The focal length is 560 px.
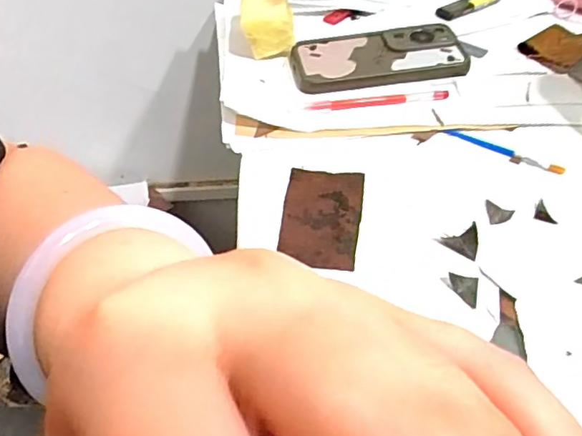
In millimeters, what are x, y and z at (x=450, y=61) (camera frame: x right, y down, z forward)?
(147, -145, 521)

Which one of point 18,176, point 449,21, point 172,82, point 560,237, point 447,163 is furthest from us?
point 172,82

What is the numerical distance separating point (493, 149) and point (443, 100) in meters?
0.074

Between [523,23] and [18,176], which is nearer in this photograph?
[18,176]

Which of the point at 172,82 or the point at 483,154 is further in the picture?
the point at 172,82

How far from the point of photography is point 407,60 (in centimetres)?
52.5

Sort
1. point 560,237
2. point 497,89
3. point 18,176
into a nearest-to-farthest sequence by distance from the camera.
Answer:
1. point 18,176
2. point 560,237
3. point 497,89

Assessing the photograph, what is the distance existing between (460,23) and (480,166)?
0.755ft

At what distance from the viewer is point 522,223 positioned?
39.7 cm

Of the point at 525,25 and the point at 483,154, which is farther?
the point at 525,25

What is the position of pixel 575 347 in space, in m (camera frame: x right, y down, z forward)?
(0.165, 0.075, 0.331)

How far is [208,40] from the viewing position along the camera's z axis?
730 millimetres

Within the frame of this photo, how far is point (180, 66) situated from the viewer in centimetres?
79.0

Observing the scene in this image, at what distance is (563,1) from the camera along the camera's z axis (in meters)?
0.590

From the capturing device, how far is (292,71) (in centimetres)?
53.6

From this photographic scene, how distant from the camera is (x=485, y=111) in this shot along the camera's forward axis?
48.5cm

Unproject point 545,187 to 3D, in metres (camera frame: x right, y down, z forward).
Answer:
(0.189, -0.023, 0.422)

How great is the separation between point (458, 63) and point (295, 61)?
15.2 cm

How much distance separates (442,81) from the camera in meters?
0.517

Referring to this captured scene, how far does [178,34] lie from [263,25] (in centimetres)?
27.2

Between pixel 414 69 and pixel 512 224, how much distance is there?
19.3cm

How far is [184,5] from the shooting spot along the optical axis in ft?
2.313

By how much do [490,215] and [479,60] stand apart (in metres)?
0.205
